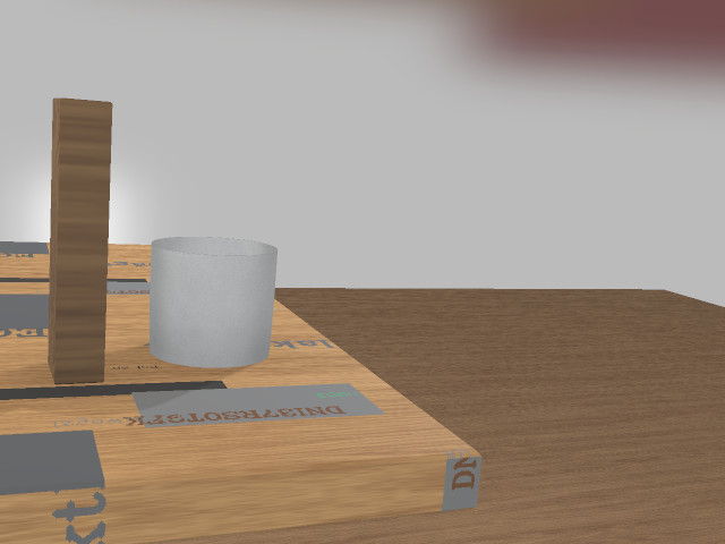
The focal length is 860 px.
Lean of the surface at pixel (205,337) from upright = 2 degrees
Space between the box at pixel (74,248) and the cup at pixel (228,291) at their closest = 3.5cm
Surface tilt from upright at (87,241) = 0 degrees
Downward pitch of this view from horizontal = 9 degrees
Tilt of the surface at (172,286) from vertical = 1 degree
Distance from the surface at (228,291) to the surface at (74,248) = 9.5cm
